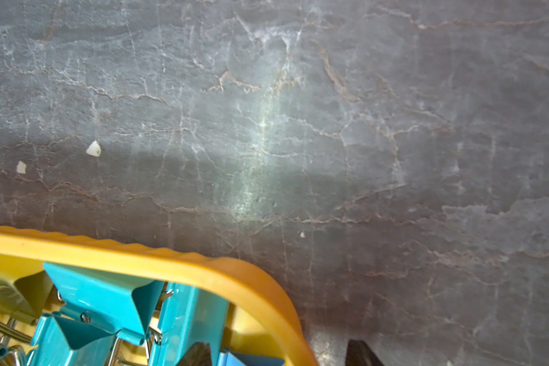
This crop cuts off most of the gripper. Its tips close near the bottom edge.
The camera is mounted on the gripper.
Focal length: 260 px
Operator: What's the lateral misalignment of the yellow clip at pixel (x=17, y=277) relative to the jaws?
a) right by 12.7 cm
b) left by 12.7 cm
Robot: b
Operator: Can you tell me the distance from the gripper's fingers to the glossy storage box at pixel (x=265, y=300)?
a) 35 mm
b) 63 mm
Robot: a
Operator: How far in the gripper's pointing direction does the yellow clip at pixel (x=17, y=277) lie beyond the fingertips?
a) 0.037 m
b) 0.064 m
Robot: a
